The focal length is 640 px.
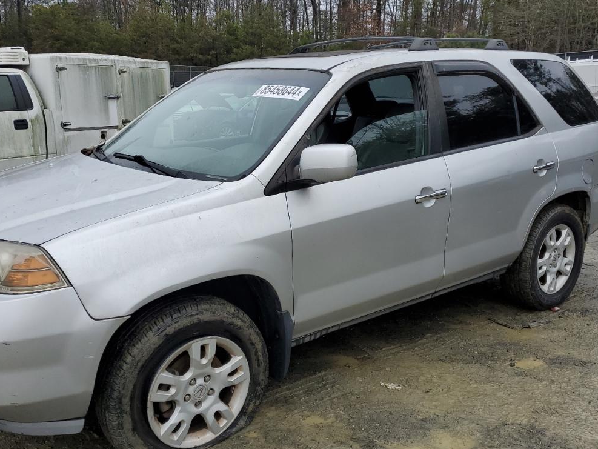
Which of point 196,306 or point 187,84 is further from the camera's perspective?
point 187,84

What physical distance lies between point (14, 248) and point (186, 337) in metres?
0.79

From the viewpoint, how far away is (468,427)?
10.4ft

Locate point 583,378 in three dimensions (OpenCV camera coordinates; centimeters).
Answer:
(162, 88, 375)

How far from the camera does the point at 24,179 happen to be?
130 inches

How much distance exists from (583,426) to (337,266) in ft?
4.70

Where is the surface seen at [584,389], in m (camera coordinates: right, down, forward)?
(1.56, 0.91, 3.61)

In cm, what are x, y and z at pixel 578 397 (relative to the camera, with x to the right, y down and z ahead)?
(149, 93, 351)

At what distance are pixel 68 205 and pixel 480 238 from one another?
2428 millimetres

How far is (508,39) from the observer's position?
119ft

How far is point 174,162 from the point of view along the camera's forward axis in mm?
3259

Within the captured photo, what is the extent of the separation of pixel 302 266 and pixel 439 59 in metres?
1.69

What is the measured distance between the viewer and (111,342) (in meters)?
2.59

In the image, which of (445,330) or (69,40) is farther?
(69,40)

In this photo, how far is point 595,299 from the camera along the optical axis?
16.6 feet

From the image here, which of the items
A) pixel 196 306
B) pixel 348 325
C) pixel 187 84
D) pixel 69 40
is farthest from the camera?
pixel 69 40

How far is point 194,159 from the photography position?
3227 mm

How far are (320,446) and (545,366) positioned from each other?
65.1 inches

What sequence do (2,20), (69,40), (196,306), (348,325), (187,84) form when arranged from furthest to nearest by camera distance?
(2,20) > (69,40) > (187,84) > (348,325) > (196,306)

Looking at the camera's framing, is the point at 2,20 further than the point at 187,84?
Yes

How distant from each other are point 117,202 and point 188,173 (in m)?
0.45

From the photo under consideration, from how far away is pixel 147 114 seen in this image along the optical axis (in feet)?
13.1

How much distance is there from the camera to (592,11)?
32874 millimetres
